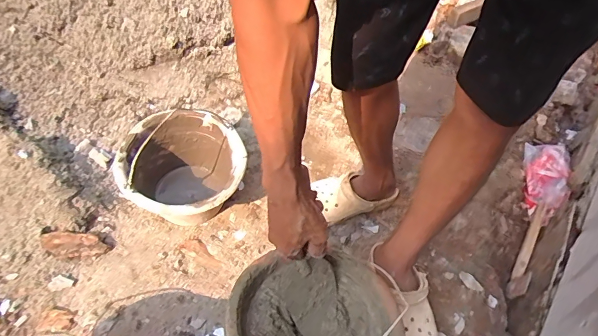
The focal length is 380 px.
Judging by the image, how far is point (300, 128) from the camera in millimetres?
432

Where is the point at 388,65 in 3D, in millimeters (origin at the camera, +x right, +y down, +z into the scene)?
(130, -147, 551)

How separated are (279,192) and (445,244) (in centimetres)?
54.4

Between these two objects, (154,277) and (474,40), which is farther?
(154,277)

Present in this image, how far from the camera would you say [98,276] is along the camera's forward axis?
2.443 feet

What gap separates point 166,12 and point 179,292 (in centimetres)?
67.4

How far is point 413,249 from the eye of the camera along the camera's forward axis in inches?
26.38

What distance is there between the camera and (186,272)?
766mm

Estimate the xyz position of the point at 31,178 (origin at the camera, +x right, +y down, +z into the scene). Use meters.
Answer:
(-0.541, 0.020, 0.774)

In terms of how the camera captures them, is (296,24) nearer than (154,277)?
Yes

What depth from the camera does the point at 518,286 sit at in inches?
34.02

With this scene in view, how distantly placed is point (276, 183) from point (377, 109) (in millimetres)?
277

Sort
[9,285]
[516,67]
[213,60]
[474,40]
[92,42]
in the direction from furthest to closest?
[213,60] > [92,42] > [9,285] > [474,40] > [516,67]

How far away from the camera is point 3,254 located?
76.6cm

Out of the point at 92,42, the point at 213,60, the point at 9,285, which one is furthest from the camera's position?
the point at 213,60

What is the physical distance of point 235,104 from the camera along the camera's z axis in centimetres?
105.9

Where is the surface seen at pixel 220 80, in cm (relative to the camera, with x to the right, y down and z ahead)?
(-21.5, -24.2, 105.1)

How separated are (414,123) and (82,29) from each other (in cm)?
88.4

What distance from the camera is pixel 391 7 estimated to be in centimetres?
48.9

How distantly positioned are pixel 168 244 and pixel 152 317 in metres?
0.153

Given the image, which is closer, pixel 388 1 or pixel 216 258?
pixel 388 1

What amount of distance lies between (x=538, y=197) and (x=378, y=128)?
0.579 meters

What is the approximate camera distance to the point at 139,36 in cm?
93.8
